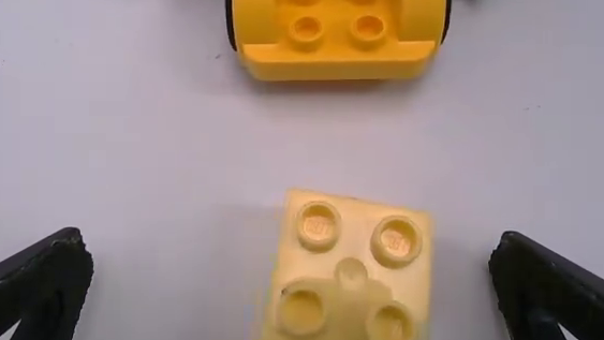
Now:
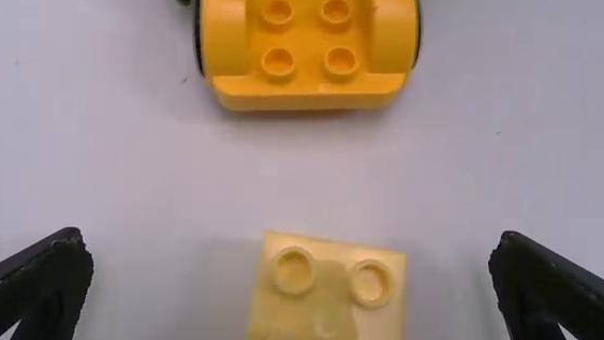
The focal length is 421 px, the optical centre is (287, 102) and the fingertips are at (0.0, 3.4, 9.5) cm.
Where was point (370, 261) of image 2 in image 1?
[396, 216]
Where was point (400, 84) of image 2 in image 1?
[430, 51]
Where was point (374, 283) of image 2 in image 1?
[400, 240]
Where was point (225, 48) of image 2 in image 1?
[253, 17]
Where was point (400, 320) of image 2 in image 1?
[428, 277]
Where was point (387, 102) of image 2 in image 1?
[417, 73]
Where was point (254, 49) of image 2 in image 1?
[282, 19]
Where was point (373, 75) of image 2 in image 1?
[402, 43]
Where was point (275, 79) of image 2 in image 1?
[302, 47]
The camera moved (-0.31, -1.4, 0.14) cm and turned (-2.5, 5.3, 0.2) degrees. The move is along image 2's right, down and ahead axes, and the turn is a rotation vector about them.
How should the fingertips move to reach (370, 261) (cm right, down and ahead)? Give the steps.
Match in image 1: (396, 216)
Lens distortion: small
With the camera's turn undone = (396, 216) rotated by (2.5, -5.3, -0.2) degrees = (355, 194)
Parallax in y = 194 − 261 = -67 px
Pixels from centre = 194 − 102 = 92 px
Depth = (focal length × move down − pixels from centre × move ahead) ÷ parallax = (421 × (-1.4) − 92 × 0.14) ÷ (-67) = (-589.4 − 12.88) ÷ (-67) = -602.28 ÷ (-67) = 9.0 cm
Right of the camera = (x − centre x) × depth ÷ focal length = (370 − 287) × 9.0 ÷ 421 = 1.8 cm
Down from the camera = (y − centre y) × depth ÷ focal length = (261 − 102) × 9.0 ÷ 421 = 3.4 cm
From the fingertips = (right, down, depth) − fingertips = (1.8, 3.4, 9.0) − (0.0, 3.4, 9.5) = (1.8, 0.0, -0.5) cm
Would closing now pinch that exact spot? yes
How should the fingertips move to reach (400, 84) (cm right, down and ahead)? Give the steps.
Match in image 1: (430, 51)
Lens distortion: small
With the camera's turn undone = (430, 51) rotated by (2.5, -5.3, -0.2) degrees = (388, 33)
Parallax in y = 33 − 84 = -51 px
Pixels from centre = 33 − 102 = -69 px
Depth = (focal length × move down − pixels from centre × move ahead) ÷ parallax = (421 × (-1.4) − (-69) × 0.14) ÷ (-51) = (-589.4 − (-9.66)) ÷ (-51) = -579.74 ÷ (-51) = 11.4 cm
Right of the camera = (x − centre x) × depth ÷ focal length = (400 − 287) × 11.4 ÷ 421 = 3.1 cm
Down from the camera = (y − centre y) × depth ÷ focal length = (84 − 102) × 11.4 ÷ 421 = -0.5 cm
From the fingertips = (right, down, depth) − fingertips = (3.1, -0.5, 11.4) − (0.0, 3.4, 9.5) = (3.1, -3.9, 1.9) cm
Would closing now pinch that exact spot? no
